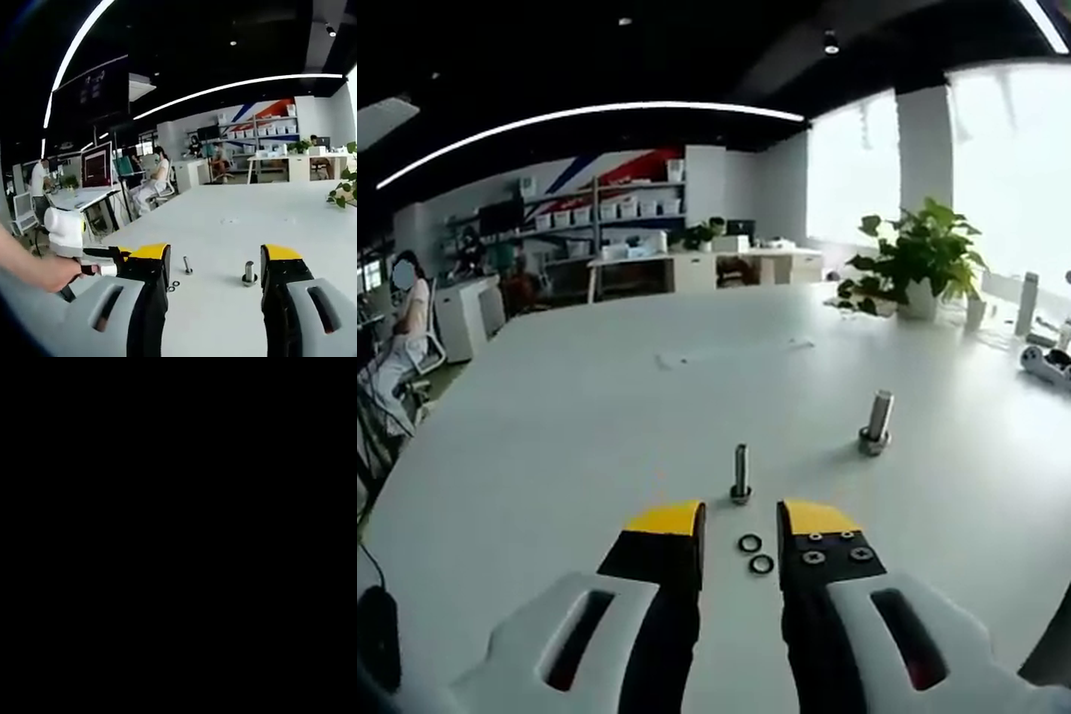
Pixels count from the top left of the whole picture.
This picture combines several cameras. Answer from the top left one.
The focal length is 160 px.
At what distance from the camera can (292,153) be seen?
2.528m

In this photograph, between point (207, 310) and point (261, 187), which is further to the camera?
point (261, 187)

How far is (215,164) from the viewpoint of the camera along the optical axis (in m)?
4.253

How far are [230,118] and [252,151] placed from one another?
121.1 centimetres

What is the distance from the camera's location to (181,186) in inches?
148.58

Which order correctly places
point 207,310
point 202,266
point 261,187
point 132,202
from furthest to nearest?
1. point 132,202
2. point 261,187
3. point 202,266
4. point 207,310

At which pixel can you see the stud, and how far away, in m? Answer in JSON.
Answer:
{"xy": [187, 264], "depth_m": 0.368}

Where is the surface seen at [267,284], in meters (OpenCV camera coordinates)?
(0.045, 0.059, 0.060)

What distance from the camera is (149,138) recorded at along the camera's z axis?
527.8 cm

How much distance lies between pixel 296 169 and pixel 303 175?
191 mm

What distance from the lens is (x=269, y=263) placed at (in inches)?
2.74

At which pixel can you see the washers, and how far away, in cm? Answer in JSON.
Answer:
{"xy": [172, 285], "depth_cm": 32.6}

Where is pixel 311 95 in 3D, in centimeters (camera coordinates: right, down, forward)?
(376.0, -253.0, 283.9)

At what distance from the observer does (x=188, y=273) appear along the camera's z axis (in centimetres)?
36.3

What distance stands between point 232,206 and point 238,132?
13.608ft

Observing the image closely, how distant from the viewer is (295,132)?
347.4 centimetres

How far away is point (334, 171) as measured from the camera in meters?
1.826

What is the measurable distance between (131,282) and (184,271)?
1.220ft

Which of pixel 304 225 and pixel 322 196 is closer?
pixel 304 225
